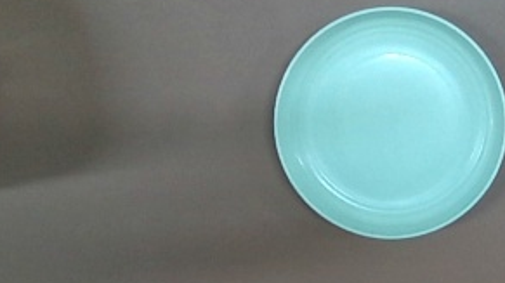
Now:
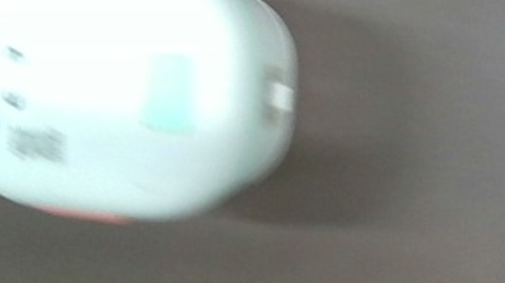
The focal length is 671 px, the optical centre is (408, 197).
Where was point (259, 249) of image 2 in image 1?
[1, 214]
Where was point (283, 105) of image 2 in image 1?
out of view
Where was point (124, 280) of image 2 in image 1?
out of view
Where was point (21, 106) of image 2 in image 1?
out of view
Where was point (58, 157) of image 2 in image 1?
out of view
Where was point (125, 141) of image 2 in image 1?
out of view
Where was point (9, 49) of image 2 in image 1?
out of view
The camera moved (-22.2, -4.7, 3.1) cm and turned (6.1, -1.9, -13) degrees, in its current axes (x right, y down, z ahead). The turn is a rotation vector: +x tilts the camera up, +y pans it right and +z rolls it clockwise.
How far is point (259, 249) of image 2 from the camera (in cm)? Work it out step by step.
Same point in image 1: (1, 214)
Lens distortion: small
With the camera's turn undone = (1, 214) rotated by (-6.1, 1.9, 13) degrees = (29, 196)
Parallax in x = 29 - 259 = -230 px
Pixels from centre = 29 - 408 = -379 px
Depth = (focal length × move right - pixels from centre × move ahead) / parallax = (671 × (-22.2) - (-379) × 3.1) / (-230) = (-14896.2 - (-1174.9)) / (-230) = -13721.3 / (-230) = 59.7 cm
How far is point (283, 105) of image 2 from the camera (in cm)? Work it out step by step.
Same point in image 1: out of view, so can't triangulate
Depth by eye ≈ 50.6 cm
